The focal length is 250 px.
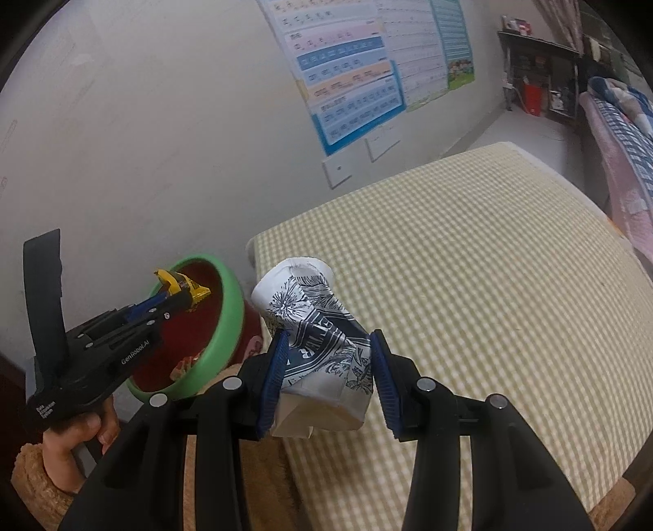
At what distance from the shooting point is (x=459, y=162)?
347 mm

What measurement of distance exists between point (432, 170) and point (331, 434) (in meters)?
0.39

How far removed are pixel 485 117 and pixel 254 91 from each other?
150.5 cm

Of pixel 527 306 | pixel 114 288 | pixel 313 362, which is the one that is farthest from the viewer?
pixel 114 288

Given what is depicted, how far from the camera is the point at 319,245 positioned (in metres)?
0.33

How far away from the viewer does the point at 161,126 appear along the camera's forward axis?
1.071 ft

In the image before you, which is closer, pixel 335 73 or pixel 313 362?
pixel 313 362

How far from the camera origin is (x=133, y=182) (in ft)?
1.13

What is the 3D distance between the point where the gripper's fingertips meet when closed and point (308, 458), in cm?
13.0

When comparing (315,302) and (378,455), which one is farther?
(378,455)

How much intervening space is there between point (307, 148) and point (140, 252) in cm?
45.3

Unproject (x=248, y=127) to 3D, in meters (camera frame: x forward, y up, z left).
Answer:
(0.443, 0.313, 0.163)

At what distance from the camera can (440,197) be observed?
12.31 inches

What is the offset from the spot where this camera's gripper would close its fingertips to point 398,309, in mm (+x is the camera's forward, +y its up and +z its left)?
(112, 4, -71)

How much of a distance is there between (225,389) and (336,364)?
4.6 cm

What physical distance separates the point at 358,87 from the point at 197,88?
430mm

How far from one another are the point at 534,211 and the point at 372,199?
0.24 meters

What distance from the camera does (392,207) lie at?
329mm

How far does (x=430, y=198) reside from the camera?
318mm

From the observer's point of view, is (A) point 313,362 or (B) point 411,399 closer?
(B) point 411,399

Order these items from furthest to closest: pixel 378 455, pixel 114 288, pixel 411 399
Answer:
pixel 114 288
pixel 378 455
pixel 411 399

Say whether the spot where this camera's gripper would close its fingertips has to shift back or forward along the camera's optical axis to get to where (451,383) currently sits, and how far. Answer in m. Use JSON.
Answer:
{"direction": "forward", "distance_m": 0.052}

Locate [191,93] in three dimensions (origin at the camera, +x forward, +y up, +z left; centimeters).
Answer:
(32.8, 34.4, 25.4)

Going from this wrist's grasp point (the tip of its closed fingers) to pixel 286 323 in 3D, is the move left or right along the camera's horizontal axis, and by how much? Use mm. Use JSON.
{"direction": "left", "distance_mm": 18}

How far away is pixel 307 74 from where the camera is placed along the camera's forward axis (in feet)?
1.47

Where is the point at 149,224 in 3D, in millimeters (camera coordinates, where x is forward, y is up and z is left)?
(404, 103, 353)

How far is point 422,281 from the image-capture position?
250 mm
